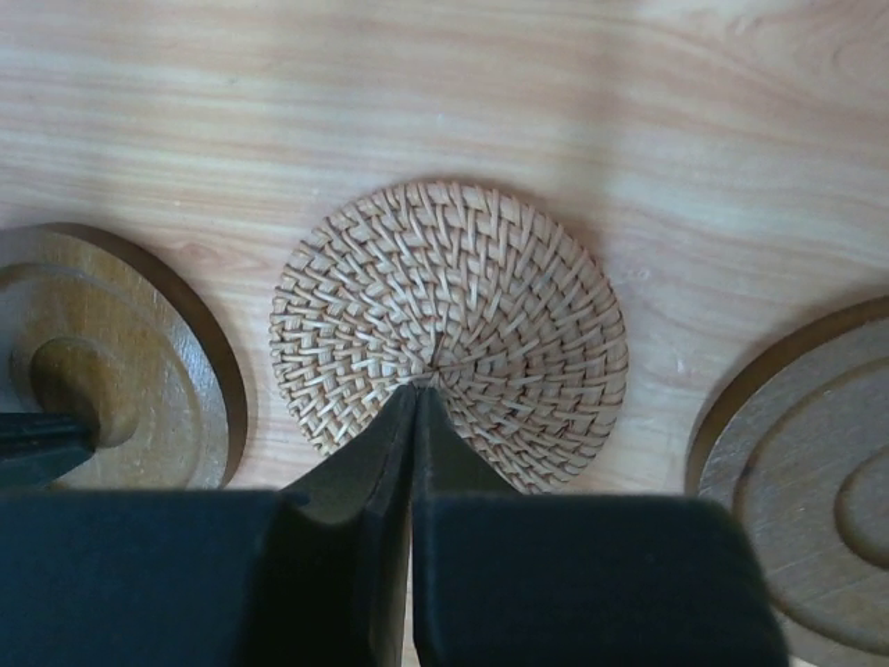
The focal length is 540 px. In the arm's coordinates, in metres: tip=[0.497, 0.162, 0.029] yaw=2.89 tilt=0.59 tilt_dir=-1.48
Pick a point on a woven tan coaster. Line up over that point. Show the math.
Woven tan coaster: pixel (459, 313)
Spot straight below the gripper: (419, 396)
Error right in the picture ≈ 0.011 m
Error up in the picture ≈ 0.025 m
Picture right, in the arm's axes = (cos(yaw), sin(yaw)) = (cos(2.89), sin(2.89)) = (-0.969, 0.249)
Picture up, in the arm's axes = (-sin(yaw), cos(yaw)) = (-0.249, -0.969)
Move = error right × picture right + error up × picture up = 0.011 × (-0.969, 0.249) + 0.025 × (-0.249, -0.969) = (-0.017, -0.021) m
Target = tip + move = (0.497, 0.162) + (-0.017, -0.021) = (0.480, 0.141) m
Length of the move = √((-0.017)² + (-0.021)²) = 0.027 m
Lined up to begin with (within 0.02 m)? 0.027 ≥ 0.02, so no
